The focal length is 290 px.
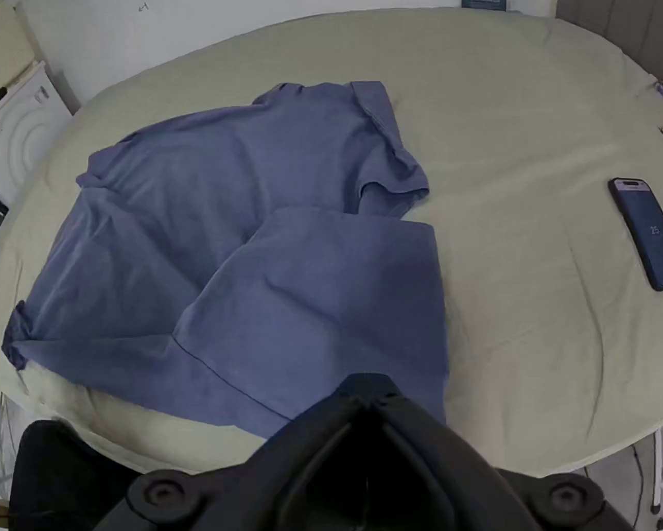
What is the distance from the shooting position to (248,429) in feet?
0.67

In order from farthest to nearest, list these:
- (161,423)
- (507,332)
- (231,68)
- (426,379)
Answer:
(231,68) > (161,423) > (507,332) > (426,379)

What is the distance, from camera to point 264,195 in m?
0.31

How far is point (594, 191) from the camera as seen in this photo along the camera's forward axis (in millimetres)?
235

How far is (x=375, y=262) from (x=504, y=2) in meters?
1.20

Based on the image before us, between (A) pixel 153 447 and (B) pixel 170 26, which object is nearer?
(A) pixel 153 447

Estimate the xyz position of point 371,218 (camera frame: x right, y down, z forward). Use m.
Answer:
(0.034, -0.041, 0.248)

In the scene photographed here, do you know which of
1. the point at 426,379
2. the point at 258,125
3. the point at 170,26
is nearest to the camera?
the point at 426,379

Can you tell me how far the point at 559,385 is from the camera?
0.17m

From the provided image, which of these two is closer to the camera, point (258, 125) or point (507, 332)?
point (507, 332)

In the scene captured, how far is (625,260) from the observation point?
0.19m

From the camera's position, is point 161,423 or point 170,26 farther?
point 170,26

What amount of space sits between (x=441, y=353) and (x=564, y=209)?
20.9 cm

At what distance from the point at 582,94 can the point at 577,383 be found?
47.0 cm

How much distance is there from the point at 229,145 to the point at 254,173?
0.265ft

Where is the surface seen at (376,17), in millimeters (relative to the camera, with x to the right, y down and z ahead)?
(105, -725, 647)

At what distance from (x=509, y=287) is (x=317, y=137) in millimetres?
265

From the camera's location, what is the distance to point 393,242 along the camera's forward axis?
0.767 ft

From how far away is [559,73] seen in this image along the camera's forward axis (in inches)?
13.61

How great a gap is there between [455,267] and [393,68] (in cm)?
38.9

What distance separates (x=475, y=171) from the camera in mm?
278

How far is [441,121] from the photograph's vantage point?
32.6 cm

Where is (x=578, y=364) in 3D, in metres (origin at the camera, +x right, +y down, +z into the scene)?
(0.194, 0.085, 0.170)
